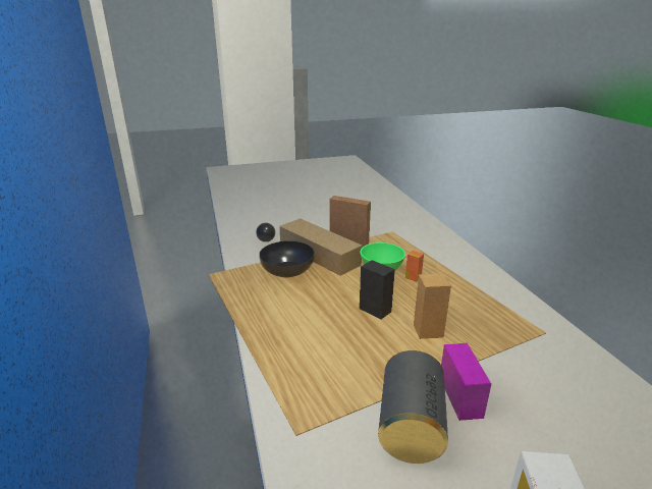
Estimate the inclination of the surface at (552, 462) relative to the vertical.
90°
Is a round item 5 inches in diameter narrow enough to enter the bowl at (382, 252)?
no
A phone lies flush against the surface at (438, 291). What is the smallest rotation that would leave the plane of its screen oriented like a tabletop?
89°
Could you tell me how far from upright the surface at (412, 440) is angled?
0°
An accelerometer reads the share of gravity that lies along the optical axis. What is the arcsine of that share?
27°
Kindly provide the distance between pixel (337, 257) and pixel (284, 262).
5 inches
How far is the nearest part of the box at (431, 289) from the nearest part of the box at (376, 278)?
2 inches
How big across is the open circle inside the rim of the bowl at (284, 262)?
4 inches
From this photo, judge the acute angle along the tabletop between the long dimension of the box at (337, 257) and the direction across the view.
46°
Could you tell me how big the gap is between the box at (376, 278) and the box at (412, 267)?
4 inches
